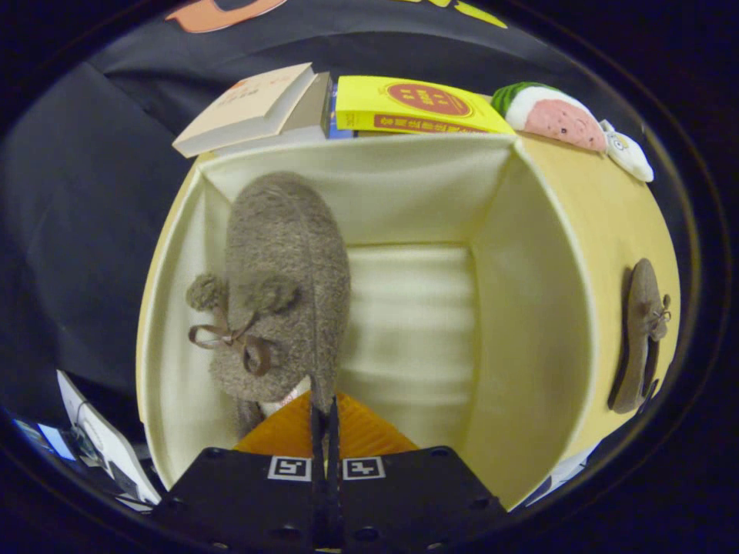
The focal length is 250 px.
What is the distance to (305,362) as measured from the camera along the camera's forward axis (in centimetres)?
11.1

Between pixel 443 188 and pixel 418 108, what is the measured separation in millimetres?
241

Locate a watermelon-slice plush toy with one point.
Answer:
[551,115]

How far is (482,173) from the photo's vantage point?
0.411 feet

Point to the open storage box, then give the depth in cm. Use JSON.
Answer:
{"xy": [526, 308], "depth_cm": 12.8}

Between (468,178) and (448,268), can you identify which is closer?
(468,178)

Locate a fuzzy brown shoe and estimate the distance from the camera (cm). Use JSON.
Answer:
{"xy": [286, 292], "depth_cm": 11.1}

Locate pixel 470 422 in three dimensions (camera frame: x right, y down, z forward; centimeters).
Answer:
(10.2, 15.3, 17.8)

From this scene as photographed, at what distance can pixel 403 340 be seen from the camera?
0.711 feet

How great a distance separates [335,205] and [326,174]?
0.124ft

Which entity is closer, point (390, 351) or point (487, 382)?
point (487, 382)

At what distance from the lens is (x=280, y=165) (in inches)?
4.74

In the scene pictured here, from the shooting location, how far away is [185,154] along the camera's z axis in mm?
238

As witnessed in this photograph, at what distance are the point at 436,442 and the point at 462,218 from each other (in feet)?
0.759

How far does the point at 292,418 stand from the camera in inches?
3.74

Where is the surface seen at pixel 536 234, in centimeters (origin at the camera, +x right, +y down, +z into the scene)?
(9.1, -2.6, 10.8)

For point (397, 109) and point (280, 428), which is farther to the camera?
point (397, 109)

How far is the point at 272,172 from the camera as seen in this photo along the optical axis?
125mm

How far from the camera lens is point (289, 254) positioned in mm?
118

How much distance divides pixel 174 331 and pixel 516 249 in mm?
205
